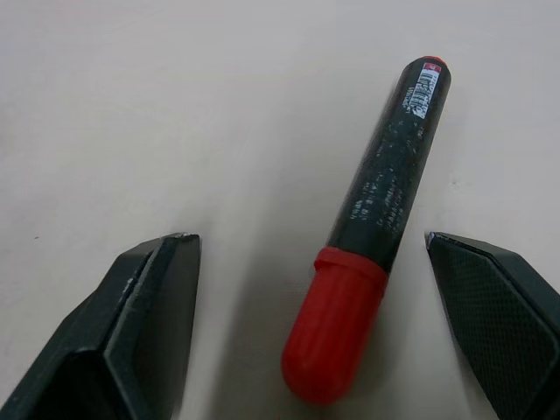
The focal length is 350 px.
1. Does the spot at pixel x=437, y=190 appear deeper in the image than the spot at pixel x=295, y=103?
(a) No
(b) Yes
(a) No
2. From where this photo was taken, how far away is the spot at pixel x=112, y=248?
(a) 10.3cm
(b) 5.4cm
(a) 10.3cm
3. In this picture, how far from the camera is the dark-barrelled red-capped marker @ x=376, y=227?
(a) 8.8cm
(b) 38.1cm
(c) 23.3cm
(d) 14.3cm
(a) 8.8cm
